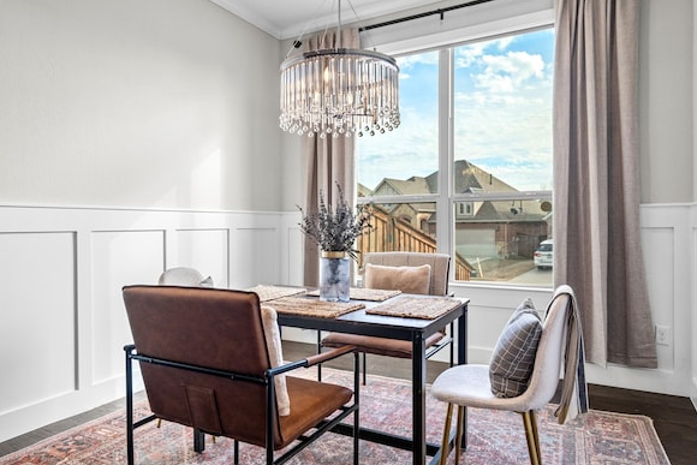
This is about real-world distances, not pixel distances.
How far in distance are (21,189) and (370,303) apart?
1834mm

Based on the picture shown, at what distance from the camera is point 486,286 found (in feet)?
11.8

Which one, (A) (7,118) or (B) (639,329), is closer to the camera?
(A) (7,118)

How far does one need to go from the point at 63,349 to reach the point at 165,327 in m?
1.43

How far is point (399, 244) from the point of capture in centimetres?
397

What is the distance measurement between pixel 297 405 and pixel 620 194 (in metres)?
2.51

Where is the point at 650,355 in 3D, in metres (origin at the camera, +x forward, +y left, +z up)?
(3.05, -1.85, -0.75)

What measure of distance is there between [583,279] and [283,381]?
7.76ft

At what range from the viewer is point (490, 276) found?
3.69m

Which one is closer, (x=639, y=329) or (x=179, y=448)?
(x=179, y=448)

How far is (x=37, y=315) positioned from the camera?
248 centimetres

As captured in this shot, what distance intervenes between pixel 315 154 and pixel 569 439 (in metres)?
2.76

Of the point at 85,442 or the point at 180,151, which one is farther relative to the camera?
the point at 180,151

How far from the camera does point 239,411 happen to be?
153cm

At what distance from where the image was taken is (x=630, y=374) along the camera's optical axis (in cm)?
315

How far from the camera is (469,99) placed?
3.72 m

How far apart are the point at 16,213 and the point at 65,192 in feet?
0.97

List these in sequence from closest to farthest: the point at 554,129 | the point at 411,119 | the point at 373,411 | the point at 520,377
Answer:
the point at 520,377
the point at 373,411
the point at 554,129
the point at 411,119

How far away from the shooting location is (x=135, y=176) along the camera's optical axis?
3.02 m

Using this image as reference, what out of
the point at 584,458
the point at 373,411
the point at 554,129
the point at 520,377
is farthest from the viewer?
the point at 554,129

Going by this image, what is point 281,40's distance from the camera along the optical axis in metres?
4.36

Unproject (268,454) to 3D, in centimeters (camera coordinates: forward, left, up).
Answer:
(145, 24, -66)

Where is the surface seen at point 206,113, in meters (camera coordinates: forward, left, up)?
(3.57, 1.05, 0.88)
